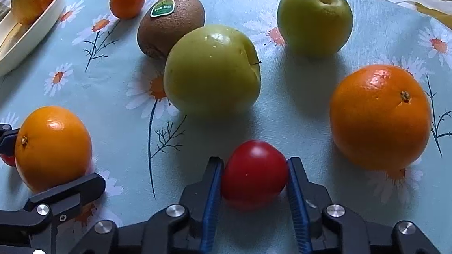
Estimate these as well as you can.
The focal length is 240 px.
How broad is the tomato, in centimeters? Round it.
3 centimeters

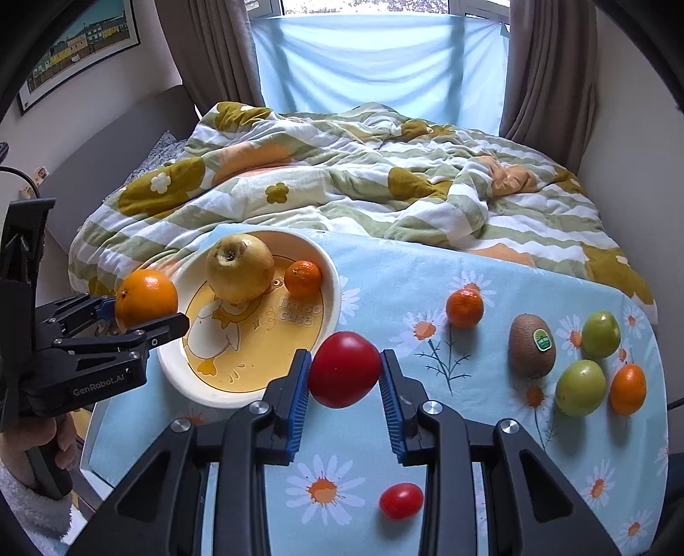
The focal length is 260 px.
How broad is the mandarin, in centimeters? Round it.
4 centimeters

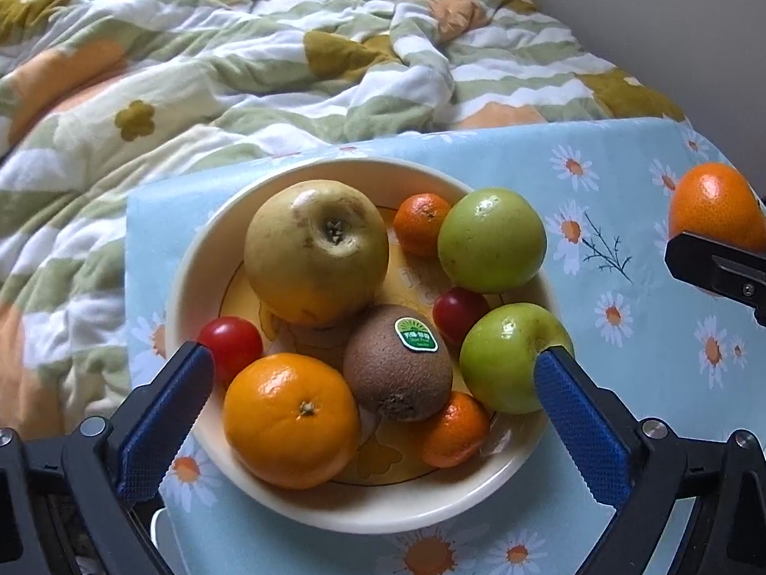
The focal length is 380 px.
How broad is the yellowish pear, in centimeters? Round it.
7 centimeters

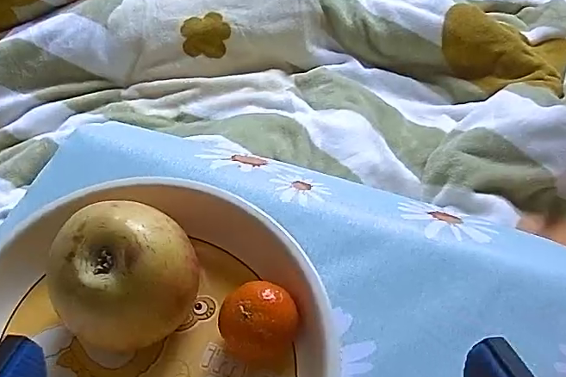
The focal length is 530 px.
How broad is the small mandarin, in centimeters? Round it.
4 centimeters

